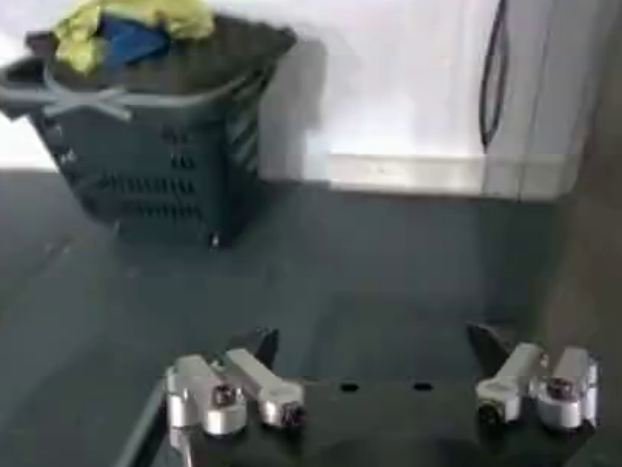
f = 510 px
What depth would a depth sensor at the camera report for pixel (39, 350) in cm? 90.7 cm
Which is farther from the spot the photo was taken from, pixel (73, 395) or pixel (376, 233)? Pixel (376, 233)
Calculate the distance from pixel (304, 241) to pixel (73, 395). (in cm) 50.1 cm
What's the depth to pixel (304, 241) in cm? 109.1 cm
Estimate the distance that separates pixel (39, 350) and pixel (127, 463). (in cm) 50.5 cm
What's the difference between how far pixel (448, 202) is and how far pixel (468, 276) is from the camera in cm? 20.5 cm
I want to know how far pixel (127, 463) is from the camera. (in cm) 49.3 cm
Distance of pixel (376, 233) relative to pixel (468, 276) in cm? 22.6 cm
